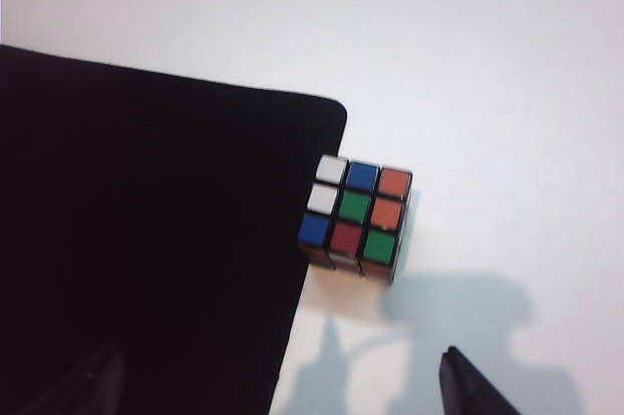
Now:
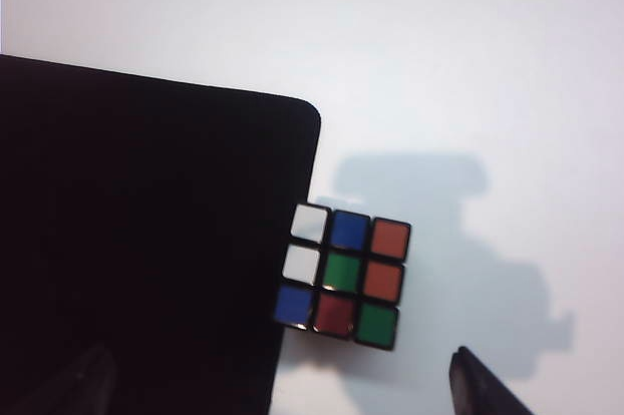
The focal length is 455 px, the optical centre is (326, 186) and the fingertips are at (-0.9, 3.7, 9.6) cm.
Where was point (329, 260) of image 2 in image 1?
[344, 197]
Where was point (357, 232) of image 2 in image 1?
[368, 177]
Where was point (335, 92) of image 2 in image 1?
[354, 95]
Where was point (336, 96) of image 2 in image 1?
[356, 99]
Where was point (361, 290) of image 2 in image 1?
[369, 219]
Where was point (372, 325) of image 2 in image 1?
[376, 246]
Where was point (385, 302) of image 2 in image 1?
[388, 229]
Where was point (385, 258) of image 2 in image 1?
[389, 196]
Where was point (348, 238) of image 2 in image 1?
[361, 181]
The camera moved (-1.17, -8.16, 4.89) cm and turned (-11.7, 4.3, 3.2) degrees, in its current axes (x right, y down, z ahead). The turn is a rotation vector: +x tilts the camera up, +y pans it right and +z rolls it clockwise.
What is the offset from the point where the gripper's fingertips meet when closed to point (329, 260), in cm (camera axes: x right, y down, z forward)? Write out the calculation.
Same point in image 1: (344, 197)
Lens distortion: small
With the camera's turn undone = (344, 197) rotated by (11.7, -4.3, -3.2) degrees = (308, 103)
Shift in y = 103 - 260 = -157 px
Pixels from centre = 103 - 186 = -83 px
Depth = (focal length * move down - pixels from centre * move ahead) / shift = (455 * (-8.16) - (-83) * 4.89) / (-157) = (-3712.8 - (-405.87)) / (-157) = -3306.93 / (-157) = 21.1 cm
Right of the camera = (x - centre x) * depth / focal length = (329 - 326) * 21.1 / 455 = 0.1 cm
Down from the camera = (y - centre y) * depth / focal length = (260 - 186) * 21.1 / 455 = 3.4 cm
Offset = (right, down, depth) - fingertips = (0.1, 3.4, 21.1) - (-0.9, 3.7, 9.6) = (1.0, -0.3, 11.5) cm
If I closed now, would that point be between the fingertips? no
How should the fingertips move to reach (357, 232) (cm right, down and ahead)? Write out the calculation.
Same point in image 1: (368, 177)
Lens distortion: small
With the camera's turn undone = (368, 177) rotated by (11.7, -4.3, -3.2) degrees = (331, 81)
Shift in y = 81 - 232 = -151 px
Pixels from centre = 81 - 186 = -105 px
Depth = (focal length * move down - pixels from centre * move ahead) / shift = (455 * (-8.16) - (-105) * 4.89) / (-151) = (-3712.8 - (-513.45)) / (-151) = -3199.35 / (-151) = 21.2 cm
Right of the camera = (x - centre x) * depth / focal length = (357 - 326) * 21.2 / 455 = 1.4 cm
Down from the camera = (y - centre y) * depth / focal length = (232 - 186) * 21.2 / 455 = 2.1 cm
Offset = (right, down, depth) - fingertips = (1.4, 2.1, 21.2) - (-0.9, 3.7, 9.6) = (2.3, -1.6, 11.6) cm
If I closed now, would that point be between the fingertips? no
